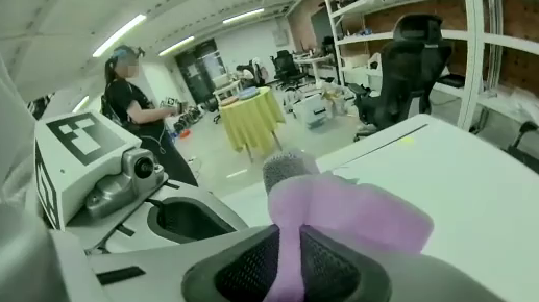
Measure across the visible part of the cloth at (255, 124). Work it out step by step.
Actual span: about 63.2 cm
Edge pixels: (229, 137), (281, 113)
Span in the image = sqrt((281 - 229)^2 + (137 - 113)^2) = 57 px
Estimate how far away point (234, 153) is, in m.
2.321
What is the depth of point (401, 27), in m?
0.601
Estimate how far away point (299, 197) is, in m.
0.101
